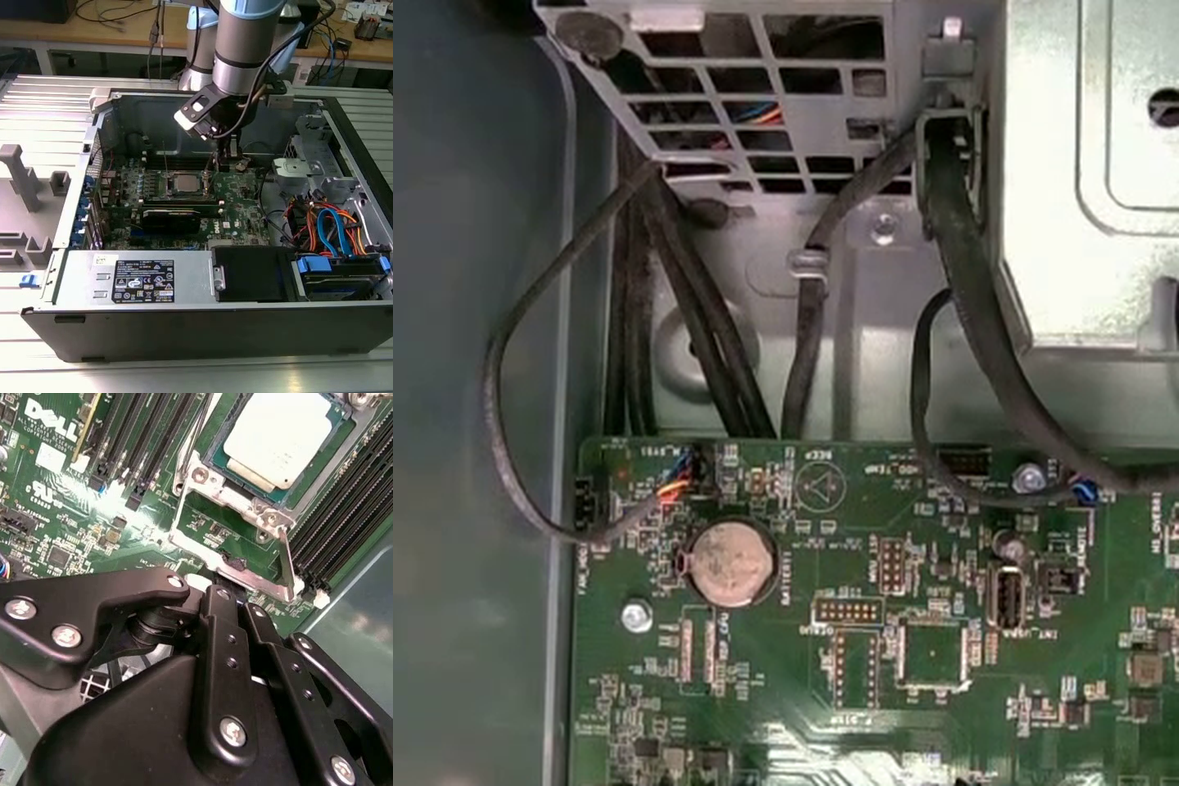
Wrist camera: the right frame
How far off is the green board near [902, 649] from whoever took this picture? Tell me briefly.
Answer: About 201 millimetres from the camera.
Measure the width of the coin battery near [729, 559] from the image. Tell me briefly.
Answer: Somewhere near 21 millimetres.
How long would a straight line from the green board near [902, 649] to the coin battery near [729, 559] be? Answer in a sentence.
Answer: The distance is about 47 millimetres.
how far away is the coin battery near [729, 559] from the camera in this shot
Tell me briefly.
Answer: Approximately 197 millimetres.
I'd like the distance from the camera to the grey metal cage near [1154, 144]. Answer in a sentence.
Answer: The grey metal cage near [1154, 144] sits about 121 millimetres away.
